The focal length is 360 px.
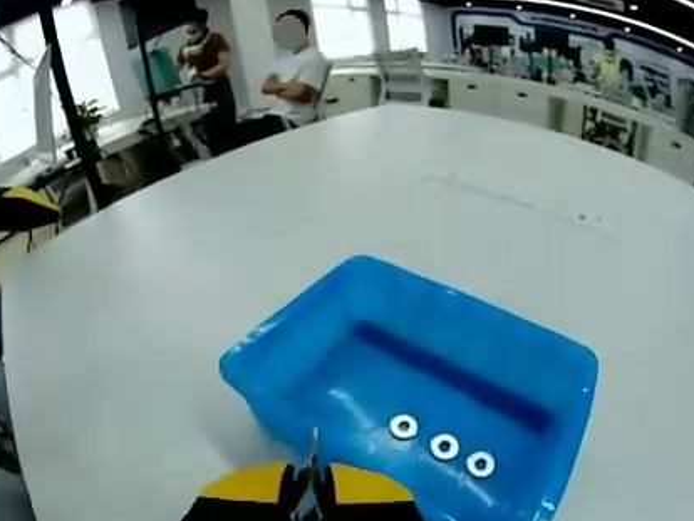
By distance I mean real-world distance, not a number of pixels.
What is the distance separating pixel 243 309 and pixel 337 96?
328.4cm

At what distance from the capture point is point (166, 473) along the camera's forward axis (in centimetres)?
15.8

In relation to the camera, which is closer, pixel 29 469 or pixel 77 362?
pixel 29 469

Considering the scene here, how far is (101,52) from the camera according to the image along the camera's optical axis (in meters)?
2.85

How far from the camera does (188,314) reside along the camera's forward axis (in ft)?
0.92

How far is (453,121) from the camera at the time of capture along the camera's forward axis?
2.781 ft

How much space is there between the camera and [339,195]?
46.3 cm

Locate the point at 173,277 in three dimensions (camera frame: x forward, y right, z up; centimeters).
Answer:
(32.8, -17.5, -1.5)

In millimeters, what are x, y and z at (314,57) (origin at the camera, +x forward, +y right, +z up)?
(1817, -156, 1188)

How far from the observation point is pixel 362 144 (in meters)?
0.67

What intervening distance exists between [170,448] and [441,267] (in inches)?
10.28

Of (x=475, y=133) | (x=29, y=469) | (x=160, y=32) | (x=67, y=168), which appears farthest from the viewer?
(x=160, y=32)

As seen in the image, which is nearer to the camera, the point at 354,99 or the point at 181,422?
the point at 181,422

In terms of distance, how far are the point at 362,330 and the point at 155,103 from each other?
178.3 centimetres

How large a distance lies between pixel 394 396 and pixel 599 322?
0.19 m

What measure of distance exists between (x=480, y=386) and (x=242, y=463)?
0.15 meters

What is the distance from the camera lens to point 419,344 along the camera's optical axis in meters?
0.22

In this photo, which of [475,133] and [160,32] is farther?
[160,32]

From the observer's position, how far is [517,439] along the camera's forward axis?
166 mm

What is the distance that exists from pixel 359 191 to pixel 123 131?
208.5 centimetres

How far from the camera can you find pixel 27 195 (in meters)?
0.15

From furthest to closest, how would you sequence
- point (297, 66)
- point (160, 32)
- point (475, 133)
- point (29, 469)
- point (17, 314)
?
1. point (297, 66)
2. point (160, 32)
3. point (475, 133)
4. point (17, 314)
5. point (29, 469)

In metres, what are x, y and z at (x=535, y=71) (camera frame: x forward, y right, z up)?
(4.261, 2.919, 2.899)
